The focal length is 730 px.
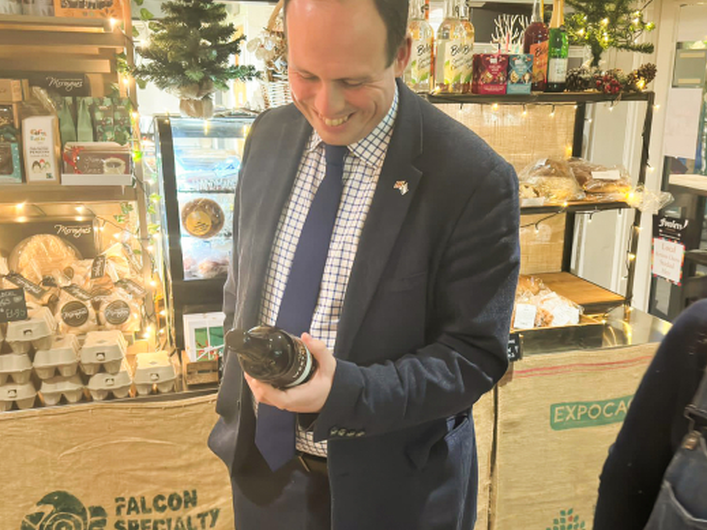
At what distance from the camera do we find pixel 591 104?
275 centimetres

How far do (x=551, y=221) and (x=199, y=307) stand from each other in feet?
4.60

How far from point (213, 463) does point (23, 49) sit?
1354 mm

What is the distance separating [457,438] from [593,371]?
1.18m

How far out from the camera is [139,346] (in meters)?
2.31

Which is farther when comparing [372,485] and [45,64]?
[45,64]

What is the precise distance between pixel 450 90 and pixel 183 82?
0.83 m

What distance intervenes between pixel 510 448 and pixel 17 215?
1.76 meters

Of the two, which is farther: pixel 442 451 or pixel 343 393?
pixel 442 451

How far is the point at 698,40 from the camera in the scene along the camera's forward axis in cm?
379

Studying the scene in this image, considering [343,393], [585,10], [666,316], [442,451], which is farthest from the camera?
[666,316]

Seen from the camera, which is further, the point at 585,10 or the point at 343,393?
the point at 585,10

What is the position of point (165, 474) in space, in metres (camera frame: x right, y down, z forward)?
(-0.54, 0.61, 2.11)

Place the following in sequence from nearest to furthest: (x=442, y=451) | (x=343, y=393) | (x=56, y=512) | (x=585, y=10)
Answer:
(x=343, y=393) < (x=442, y=451) < (x=56, y=512) < (x=585, y=10)

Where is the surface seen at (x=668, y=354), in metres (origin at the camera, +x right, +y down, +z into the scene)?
(0.53, 0.15, 1.20)

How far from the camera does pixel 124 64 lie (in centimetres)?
225

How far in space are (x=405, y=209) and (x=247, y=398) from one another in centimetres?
48

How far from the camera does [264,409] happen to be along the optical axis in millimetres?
1368

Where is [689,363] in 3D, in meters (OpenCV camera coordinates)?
(0.55, 0.16, 1.18)

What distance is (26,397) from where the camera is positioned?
197 cm

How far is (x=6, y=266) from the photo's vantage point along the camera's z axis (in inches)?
89.3

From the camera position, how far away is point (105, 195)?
7.08ft

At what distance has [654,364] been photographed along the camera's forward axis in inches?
48.2
